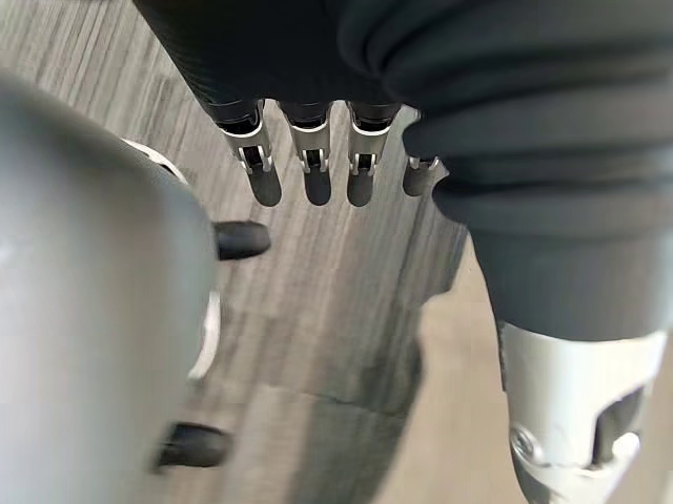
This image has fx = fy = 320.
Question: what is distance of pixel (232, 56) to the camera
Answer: 0.079m.

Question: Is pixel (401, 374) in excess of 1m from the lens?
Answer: No.

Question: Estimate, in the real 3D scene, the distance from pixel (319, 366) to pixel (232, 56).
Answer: 0.567m.

